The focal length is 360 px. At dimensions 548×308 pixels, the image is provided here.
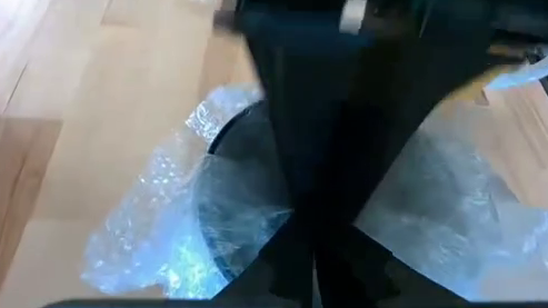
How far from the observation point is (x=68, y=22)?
0.946ft

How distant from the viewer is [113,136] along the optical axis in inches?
9.35

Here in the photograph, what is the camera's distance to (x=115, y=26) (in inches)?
11.51

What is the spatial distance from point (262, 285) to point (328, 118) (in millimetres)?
48

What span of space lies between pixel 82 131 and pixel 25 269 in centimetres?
9.0

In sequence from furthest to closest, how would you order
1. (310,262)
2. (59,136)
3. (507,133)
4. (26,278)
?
(507,133), (59,136), (26,278), (310,262)

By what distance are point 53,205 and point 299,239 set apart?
18.4 cm

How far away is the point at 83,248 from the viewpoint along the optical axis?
196 millimetres

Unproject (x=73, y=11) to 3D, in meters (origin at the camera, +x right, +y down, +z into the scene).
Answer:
(-0.163, -0.116, 0.296)

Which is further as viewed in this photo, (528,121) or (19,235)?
(528,121)

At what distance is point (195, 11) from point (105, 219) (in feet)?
0.641

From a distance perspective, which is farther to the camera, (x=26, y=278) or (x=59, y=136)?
(x=59, y=136)

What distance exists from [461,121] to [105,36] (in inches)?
11.39

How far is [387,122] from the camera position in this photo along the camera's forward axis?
8.8 centimetres

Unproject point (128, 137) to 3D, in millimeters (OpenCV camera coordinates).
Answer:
(-96, -11, 238)

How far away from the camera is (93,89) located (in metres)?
0.256

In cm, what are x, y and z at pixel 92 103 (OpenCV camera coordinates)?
(-12.5, -3.4, 24.9)

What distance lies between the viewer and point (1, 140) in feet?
0.742

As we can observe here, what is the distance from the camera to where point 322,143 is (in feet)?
0.314

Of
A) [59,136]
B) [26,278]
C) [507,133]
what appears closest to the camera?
[26,278]

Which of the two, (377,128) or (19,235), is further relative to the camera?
(19,235)

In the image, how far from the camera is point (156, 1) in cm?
31.4
